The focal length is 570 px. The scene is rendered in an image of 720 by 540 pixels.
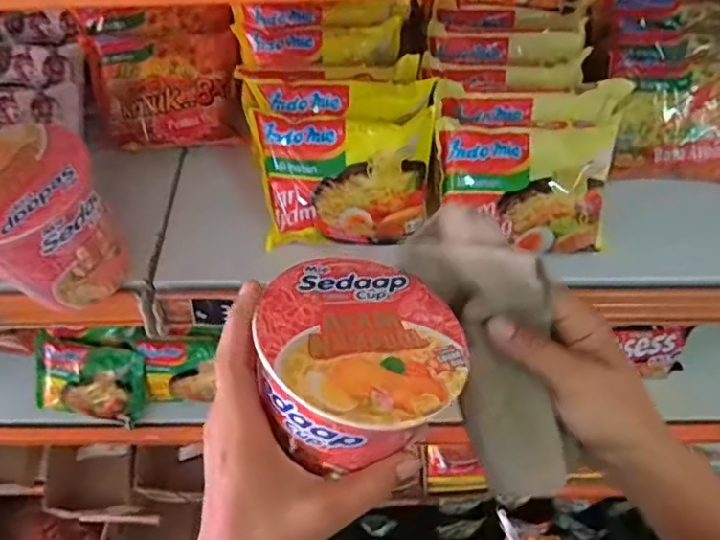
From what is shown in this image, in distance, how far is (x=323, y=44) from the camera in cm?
47.9

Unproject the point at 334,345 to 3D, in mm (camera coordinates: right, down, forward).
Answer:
(-12, 36, 274)

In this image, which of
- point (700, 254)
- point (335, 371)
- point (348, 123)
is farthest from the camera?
point (700, 254)

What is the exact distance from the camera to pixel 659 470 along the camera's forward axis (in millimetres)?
285

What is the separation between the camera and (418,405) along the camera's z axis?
259mm

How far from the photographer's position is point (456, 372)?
11.00 inches

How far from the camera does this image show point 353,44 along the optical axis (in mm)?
479

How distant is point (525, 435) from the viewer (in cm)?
30.4

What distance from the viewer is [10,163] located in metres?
0.395

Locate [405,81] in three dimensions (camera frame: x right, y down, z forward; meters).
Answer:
(0.036, -0.149, 0.454)

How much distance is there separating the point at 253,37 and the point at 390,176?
177mm

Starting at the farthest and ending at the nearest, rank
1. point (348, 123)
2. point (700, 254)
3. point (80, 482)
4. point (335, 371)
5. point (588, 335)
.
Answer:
point (80, 482) > point (700, 254) > point (348, 123) > point (588, 335) > point (335, 371)

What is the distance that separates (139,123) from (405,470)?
406mm

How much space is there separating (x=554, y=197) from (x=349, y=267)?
0.644 feet

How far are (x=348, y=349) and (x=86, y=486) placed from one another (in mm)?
1040

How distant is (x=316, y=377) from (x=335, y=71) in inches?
11.33

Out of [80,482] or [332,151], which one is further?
[80,482]

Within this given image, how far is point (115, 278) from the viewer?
0.459 metres

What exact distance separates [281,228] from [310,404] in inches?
9.28

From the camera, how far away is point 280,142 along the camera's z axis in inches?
16.80

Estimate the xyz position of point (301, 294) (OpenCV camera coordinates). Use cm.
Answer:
(-3.0, 1.3, 29.5)

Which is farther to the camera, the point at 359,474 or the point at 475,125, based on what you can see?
the point at 475,125

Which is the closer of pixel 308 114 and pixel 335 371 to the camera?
pixel 335 371
